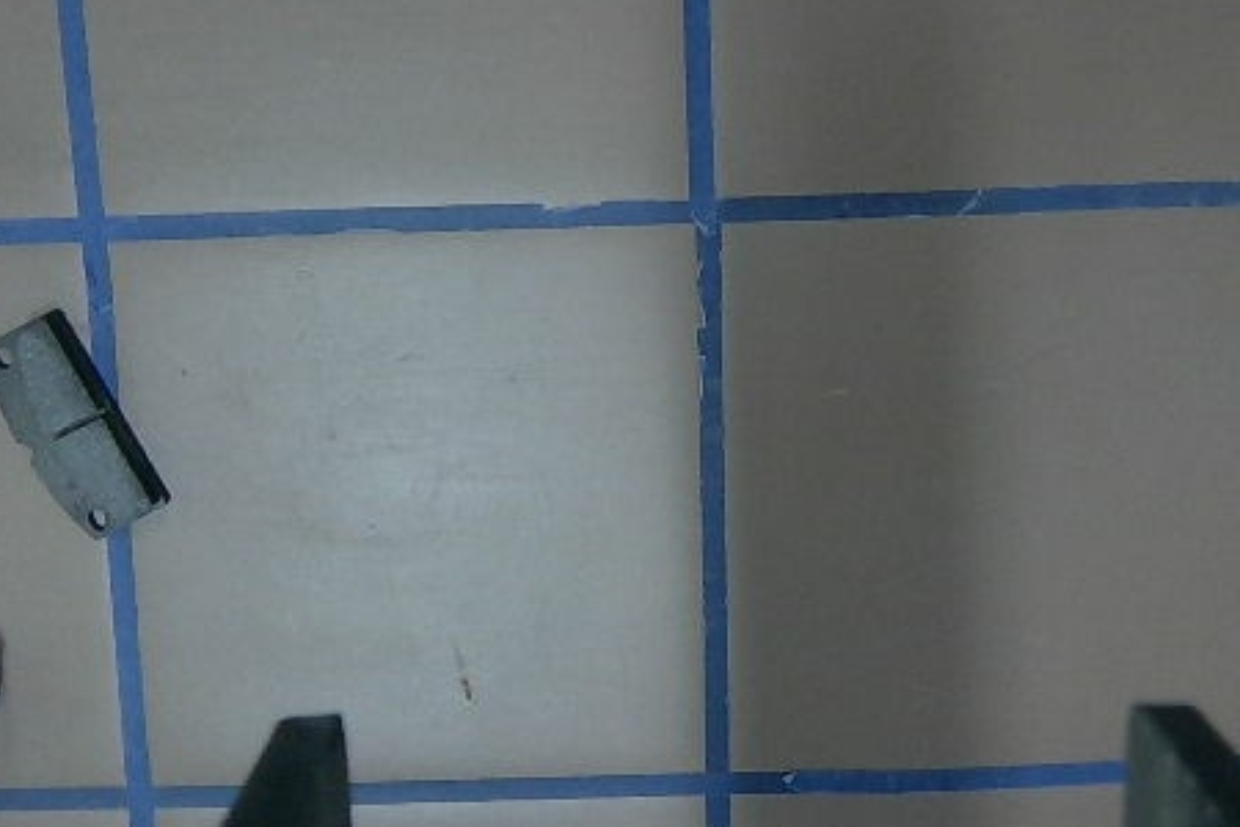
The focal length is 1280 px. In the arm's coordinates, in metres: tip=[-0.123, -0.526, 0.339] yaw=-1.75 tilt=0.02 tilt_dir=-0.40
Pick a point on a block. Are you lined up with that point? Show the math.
Block: pixel (75, 464)
Going straight down, the gripper lands at: (665, 340)
Offset right in the picture ≈ -0.235 m
Offset up in the picture ≈ -0.045 m
Picture right, in the arm's axes = (cos(yaw), sin(yaw)) = (cos(-1.75), sin(-1.75)) = (-0.178, -0.984)
Picture up, in the arm's axes = (-sin(yaw), cos(yaw)) = (0.984, -0.178)
Move = offset right × picture right + offset up × picture up = -0.235 × (-0.178, -0.984) + (-0.045) × (0.984, -0.178) = (-0.002, 0.239) m
Target = tip + move = (-0.123, -0.526) + (-0.002, 0.239) = (-0.125, -0.287) m
Length of the move = √((-0.002)² + 0.239²) = 0.239 m
Lined up (within 0.02 m)? 0.239 ≥ 0.02, so no
